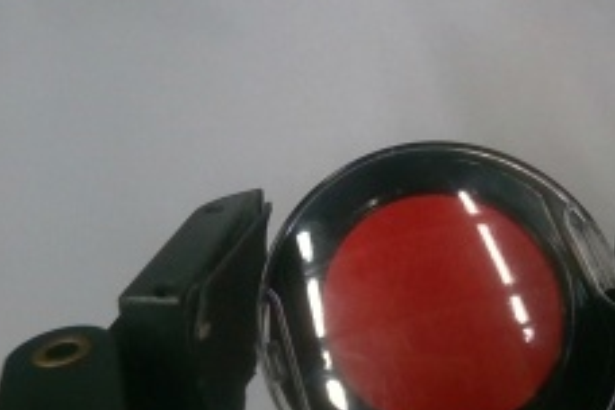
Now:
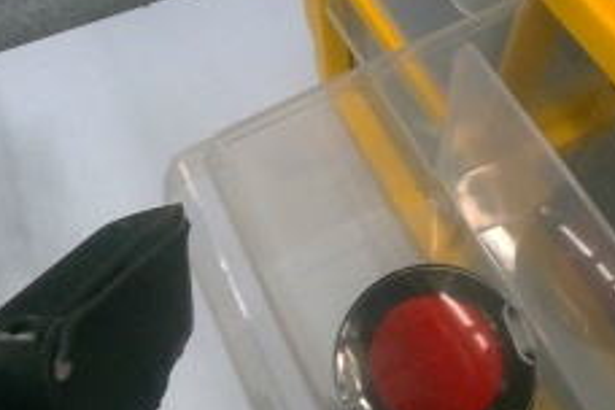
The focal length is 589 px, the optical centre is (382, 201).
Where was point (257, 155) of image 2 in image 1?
out of view
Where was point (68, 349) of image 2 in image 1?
on the gripper
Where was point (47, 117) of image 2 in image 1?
out of view
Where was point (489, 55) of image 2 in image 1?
out of view
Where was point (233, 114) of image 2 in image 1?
out of view
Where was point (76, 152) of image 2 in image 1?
out of view
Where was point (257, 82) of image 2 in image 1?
out of view
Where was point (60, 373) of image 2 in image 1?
on the gripper
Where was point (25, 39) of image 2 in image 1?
out of view
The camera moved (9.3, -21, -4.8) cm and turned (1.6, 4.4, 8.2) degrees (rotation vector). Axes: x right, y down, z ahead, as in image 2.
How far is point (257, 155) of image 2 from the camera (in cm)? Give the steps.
Same point in image 1: out of view, so can't triangulate
Depth by eye ≈ 13.5 cm
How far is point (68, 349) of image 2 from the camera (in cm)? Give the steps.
Same point in image 1: it moves with the camera, so can't triangulate
Depth by eye ≈ 6.1 cm
